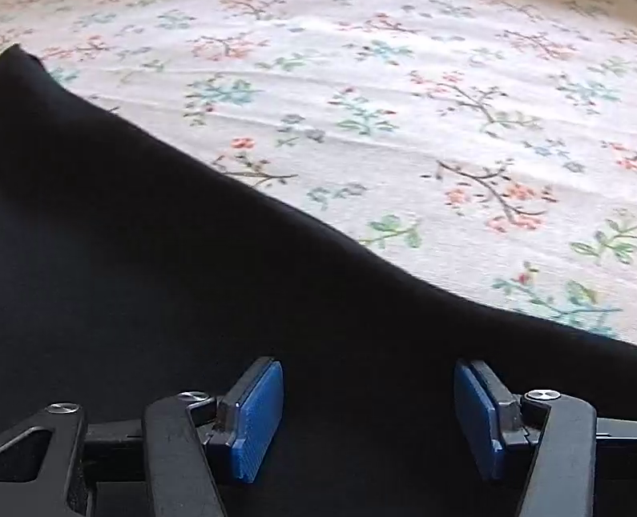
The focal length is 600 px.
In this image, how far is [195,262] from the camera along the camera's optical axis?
0.196m

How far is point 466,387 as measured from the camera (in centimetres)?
11.8

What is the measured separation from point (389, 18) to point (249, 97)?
0.160 m

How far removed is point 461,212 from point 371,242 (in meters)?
0.041

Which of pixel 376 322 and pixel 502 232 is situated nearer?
pixel 376 322

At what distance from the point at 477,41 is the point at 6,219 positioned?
312 millimetres

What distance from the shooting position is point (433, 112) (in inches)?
11.65

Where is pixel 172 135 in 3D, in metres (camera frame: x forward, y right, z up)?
(0.286, -0.073, 0.060)

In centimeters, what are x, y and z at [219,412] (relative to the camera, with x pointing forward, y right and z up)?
(10.2, -1.7, -2.7)

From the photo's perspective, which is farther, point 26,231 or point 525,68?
point 525,68

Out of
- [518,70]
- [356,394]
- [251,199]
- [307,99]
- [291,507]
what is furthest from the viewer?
[518,70]

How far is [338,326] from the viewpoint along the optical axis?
0.161 metres

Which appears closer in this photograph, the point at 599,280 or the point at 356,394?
the point at 356,394

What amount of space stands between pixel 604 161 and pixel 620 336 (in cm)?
11.9

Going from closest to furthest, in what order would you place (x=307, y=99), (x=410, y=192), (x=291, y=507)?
1. (x=291, y=507)
2. (x=410, y=192)
3. (x=307, y=99)

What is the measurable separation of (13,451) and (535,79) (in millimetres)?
340

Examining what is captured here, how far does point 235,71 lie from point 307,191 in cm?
13.1

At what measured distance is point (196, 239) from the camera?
0.199 meters

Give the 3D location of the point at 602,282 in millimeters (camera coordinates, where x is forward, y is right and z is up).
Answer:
(199, 102, -9)

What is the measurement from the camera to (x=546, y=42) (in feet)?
1.250

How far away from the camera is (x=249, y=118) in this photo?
295 millimetres

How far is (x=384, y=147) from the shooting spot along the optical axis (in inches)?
10.67

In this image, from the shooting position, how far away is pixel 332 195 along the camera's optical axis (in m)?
0.244
